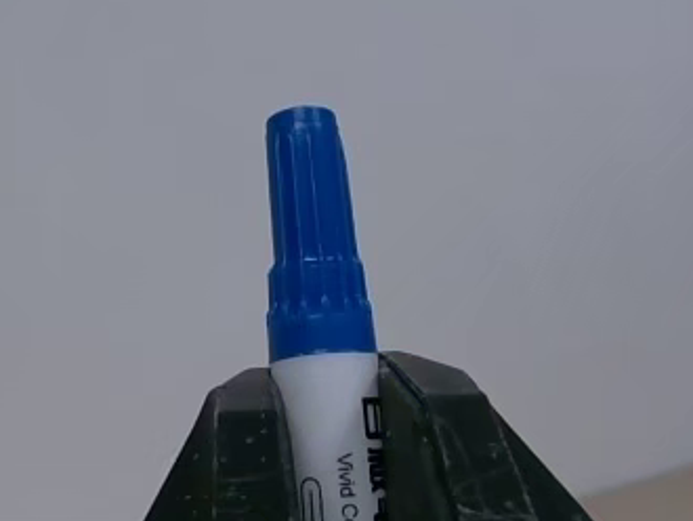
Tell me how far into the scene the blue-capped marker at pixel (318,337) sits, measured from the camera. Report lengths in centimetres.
9.3 centimetres

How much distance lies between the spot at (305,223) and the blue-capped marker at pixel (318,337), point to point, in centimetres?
1.4 centimetres

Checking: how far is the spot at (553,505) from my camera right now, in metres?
0.067 metres

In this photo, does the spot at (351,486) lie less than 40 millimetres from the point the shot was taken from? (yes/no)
no

